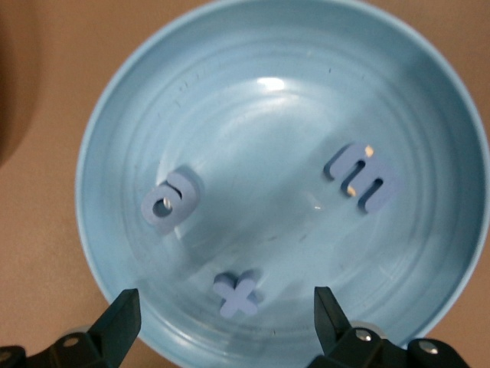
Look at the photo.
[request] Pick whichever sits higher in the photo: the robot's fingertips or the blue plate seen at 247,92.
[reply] the blue plate seen at 247,92
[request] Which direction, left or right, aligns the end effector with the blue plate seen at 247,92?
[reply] right
